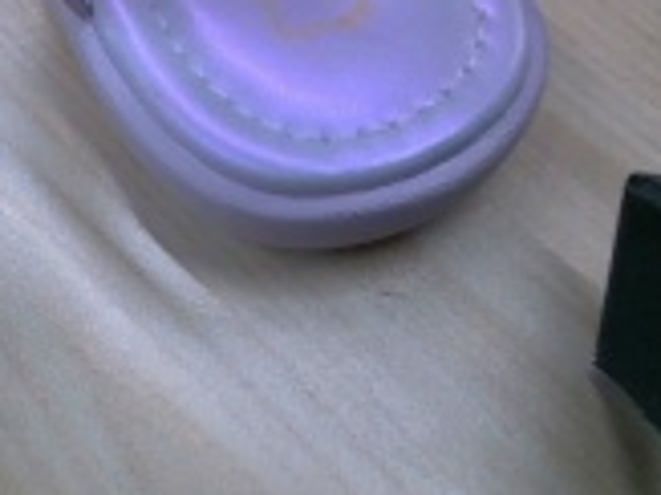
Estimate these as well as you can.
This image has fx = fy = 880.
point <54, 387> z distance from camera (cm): 10
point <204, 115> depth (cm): 10
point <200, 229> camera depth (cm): 11
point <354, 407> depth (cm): 10
